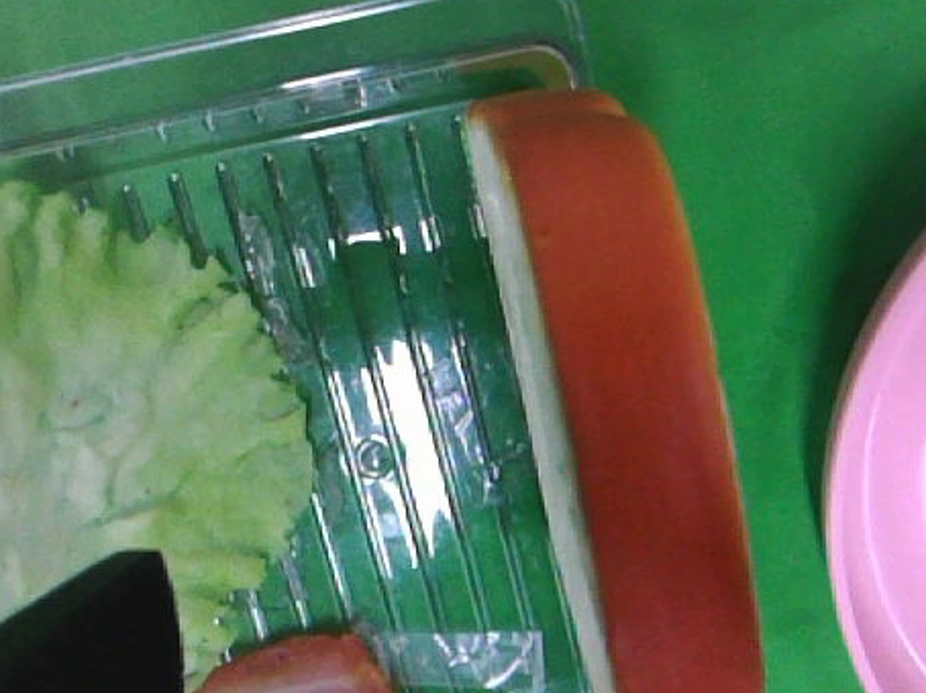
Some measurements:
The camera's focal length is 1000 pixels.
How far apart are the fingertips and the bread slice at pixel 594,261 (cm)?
Around 4.3 cm
